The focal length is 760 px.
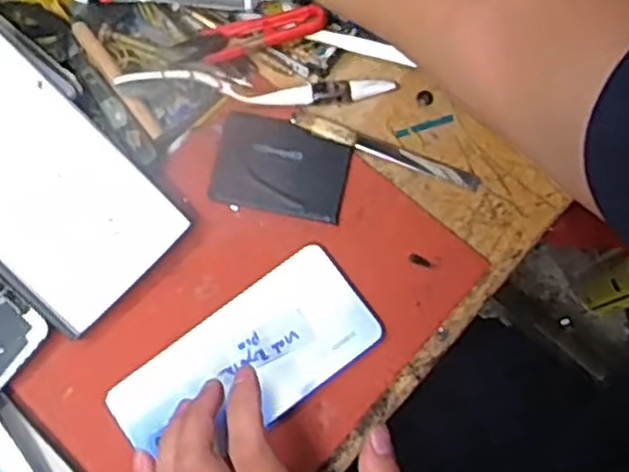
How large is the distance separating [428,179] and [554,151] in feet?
0.634

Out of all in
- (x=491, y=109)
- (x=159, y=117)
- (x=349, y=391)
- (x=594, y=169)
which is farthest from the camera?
(x=159, y=117)

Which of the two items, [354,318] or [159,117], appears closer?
[354,318]

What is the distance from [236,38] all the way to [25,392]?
0.260 m

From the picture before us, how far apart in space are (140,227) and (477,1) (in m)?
0.257

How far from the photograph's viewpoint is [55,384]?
0.460 metres

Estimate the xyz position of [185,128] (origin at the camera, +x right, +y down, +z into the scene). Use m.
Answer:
(-0.085, -0.071, 0.503)

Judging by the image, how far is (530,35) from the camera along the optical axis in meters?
0.294

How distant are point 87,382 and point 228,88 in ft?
0.670

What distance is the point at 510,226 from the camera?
0.480 metres

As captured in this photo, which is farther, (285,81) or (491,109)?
(285,81)

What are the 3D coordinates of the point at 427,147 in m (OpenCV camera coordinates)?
(0.074, -0.059, 0.497)

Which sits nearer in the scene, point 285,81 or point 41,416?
point 41,416

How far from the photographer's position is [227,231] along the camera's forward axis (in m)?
0.485

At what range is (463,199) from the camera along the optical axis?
0.487 meters

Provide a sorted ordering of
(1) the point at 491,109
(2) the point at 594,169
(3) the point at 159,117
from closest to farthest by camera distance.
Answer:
(2) the point at 594,169 → (1) the point at 491,109 → (3) the point at 159,117

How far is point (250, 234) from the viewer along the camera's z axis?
1.583 ft

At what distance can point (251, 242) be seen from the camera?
48.1 cm

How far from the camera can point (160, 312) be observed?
1.558 feet

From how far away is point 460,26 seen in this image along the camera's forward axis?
0.320m

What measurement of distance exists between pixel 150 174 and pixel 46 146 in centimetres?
6.6

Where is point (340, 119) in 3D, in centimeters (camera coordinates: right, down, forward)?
(1.8, -7.9, 51.0)

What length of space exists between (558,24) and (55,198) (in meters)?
0.322
